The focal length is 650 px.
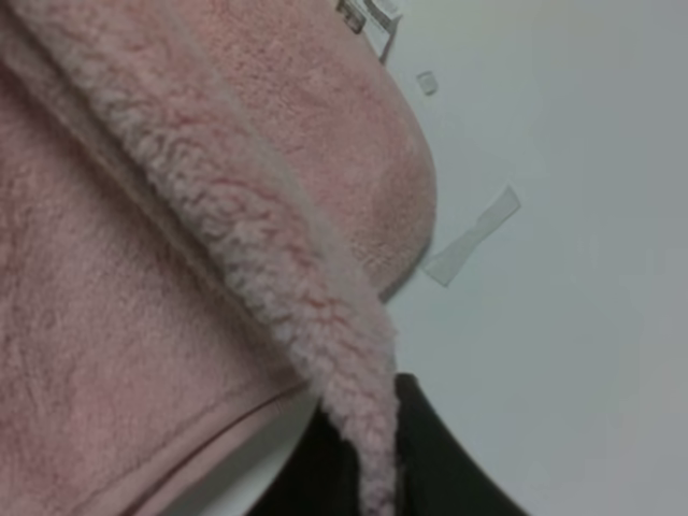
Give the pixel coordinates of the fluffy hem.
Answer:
(270, 280)

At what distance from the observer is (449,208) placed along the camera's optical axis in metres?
0.207

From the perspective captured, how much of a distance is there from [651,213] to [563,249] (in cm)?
3.7

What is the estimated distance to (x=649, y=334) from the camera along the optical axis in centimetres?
22.4

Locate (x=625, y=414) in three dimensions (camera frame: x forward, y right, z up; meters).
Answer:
(0.221, 0.093, -0.052)

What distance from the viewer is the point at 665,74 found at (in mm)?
231

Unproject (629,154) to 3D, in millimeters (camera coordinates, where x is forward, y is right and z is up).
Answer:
(225, 96, 36)

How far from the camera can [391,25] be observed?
20.5 cm

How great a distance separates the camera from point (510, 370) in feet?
0.690

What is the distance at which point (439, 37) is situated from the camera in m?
0.209

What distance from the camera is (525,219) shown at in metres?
0.214

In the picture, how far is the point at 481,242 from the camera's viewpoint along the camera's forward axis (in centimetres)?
21.0

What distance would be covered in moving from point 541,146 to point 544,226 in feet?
0.086

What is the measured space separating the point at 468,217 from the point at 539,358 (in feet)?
0.169

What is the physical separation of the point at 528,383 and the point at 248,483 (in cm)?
9.3
